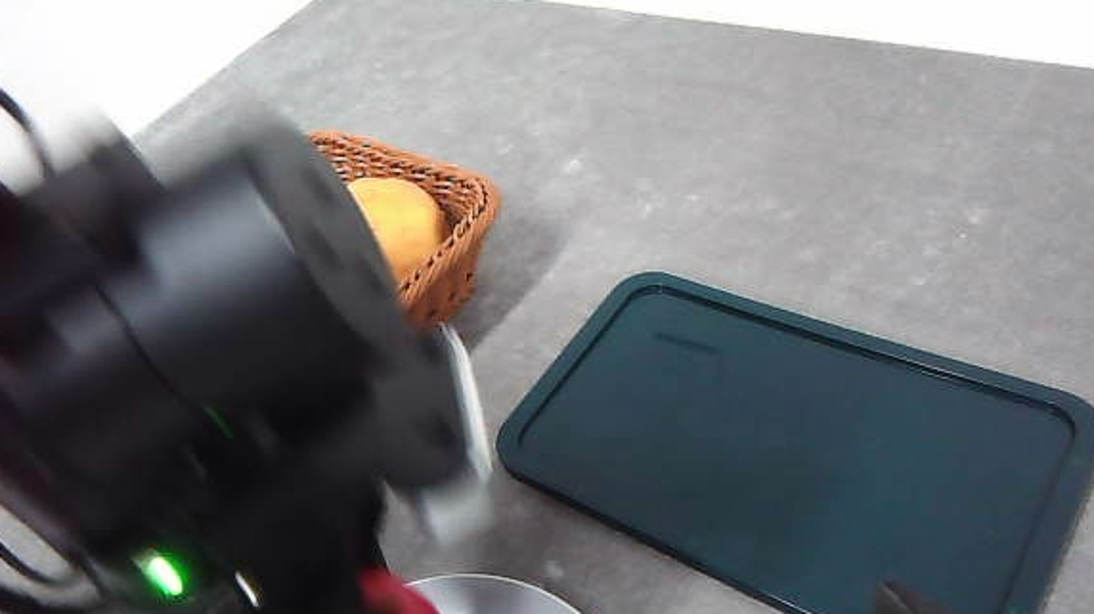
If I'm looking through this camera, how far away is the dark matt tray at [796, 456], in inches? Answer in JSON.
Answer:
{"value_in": 16.8}
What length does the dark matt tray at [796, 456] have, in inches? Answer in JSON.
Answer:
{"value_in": 10.5}
